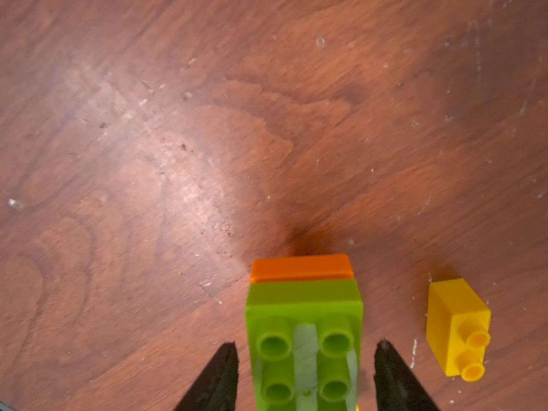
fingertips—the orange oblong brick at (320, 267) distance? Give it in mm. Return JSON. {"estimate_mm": 31}
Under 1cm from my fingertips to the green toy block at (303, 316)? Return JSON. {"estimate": false}
